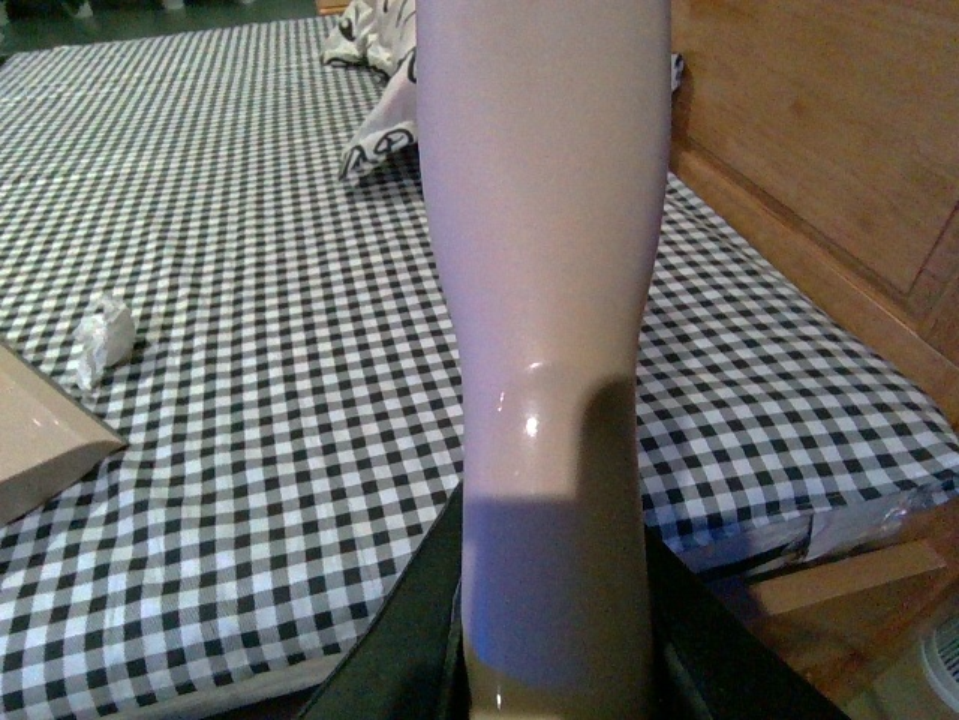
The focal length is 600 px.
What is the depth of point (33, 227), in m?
0.692
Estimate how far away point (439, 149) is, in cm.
9.3
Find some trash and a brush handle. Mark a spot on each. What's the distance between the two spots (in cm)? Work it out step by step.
Trash: pixel (101, 341), depth ≈ 48.9 cm
Brush handle: pixel (546, 257), depth ≈ 8.1 cm
Difference in the image plane ≈ 32.2 cm
Depth difference = 48.9 - 8.1 = 40.8 cm
Total distance = √(difference in the image plane² + depth difference²) = √(32.2² + 40.8²) = 52.0 cm
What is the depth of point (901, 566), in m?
0.505
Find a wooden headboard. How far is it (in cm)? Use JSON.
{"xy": [839, 135], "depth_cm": 51.8}
